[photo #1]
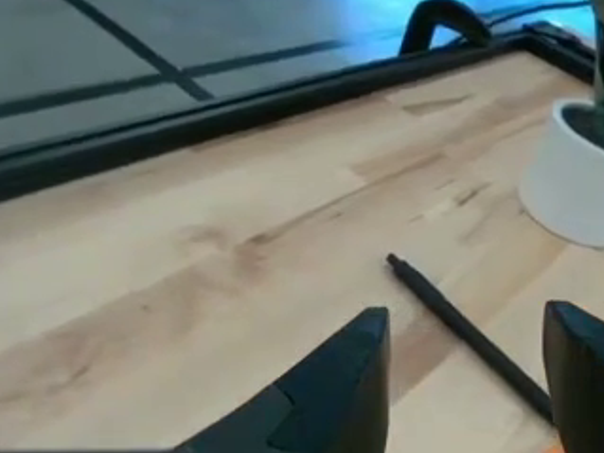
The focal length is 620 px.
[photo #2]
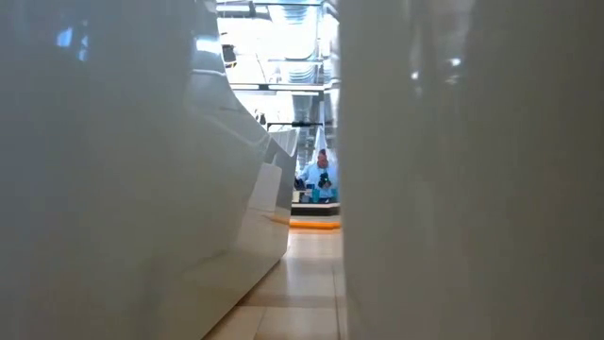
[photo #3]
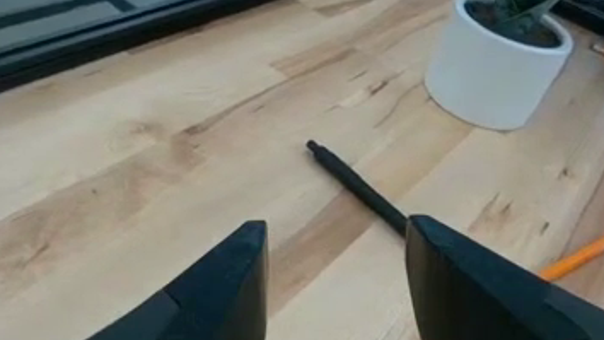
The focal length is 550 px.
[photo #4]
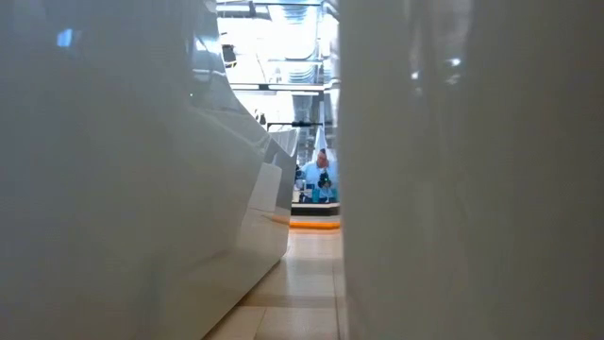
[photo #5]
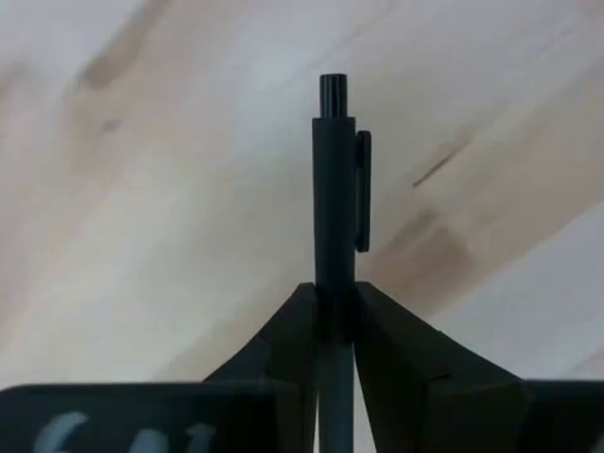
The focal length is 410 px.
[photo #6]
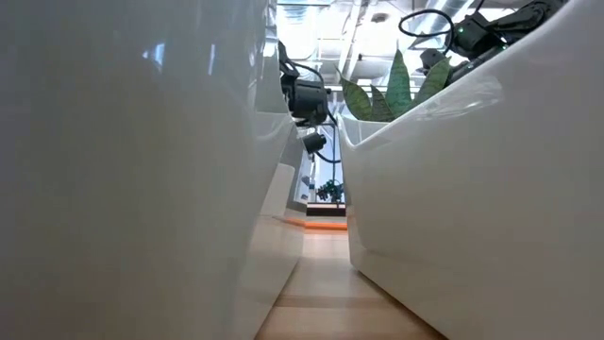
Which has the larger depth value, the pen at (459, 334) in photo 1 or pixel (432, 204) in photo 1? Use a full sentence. Out of the pen at (459, 334) in photo 1 and pixel (432, 204) in photo 1, the one further from the camera is pixel (432, 204) in photo 1.
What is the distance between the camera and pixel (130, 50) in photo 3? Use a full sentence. The camera is separated from pixel (130, 50) in photo 3 by 41.9 centimeters.
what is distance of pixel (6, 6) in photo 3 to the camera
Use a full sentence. In camera coordinates, pixel (6, 6) in photo 3 has a depth of 199.7 centimeters.
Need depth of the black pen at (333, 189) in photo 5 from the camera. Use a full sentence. Seen from the camera, the black pen at (333, 189) in photo 5 lies at a depth of 9.3 centimeters.
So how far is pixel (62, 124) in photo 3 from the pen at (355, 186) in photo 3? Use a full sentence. The actual distance between pixel (62, 124) in photo 3 and the pen at (355, 186) in photo 3 is close to 18.9 centimeters.
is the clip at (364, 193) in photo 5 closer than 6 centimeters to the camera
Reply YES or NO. NO
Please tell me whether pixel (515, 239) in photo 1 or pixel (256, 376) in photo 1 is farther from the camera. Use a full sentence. Between pixel (256, 376) in photo 1 and pixel (515, 239) in photo 1, the one that lies farther from the camera is pixel (515, 239) in photo 1.
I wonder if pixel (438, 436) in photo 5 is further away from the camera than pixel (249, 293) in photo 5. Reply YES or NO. NO
